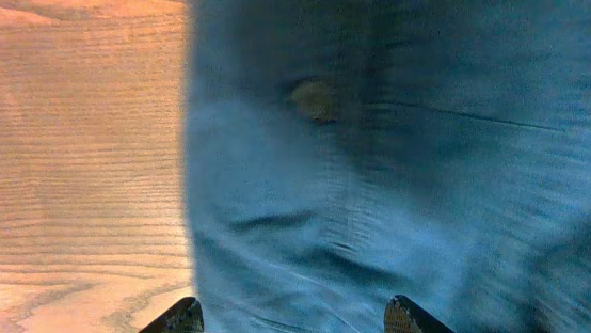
Query: Can you tell me whether moving the gripper 70 millimeters forward would bring its fingertips beyond the button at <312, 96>?
Result: no
Query: is the navy fabric at <445, 199> left of my fingertips?
Result: no
Query: Quick one: is the gripper right or left of the button in the frame?
Result: left
Query: Say whether the navy fabric at <445, 199> appears up or down from the button in the image.
Result: down
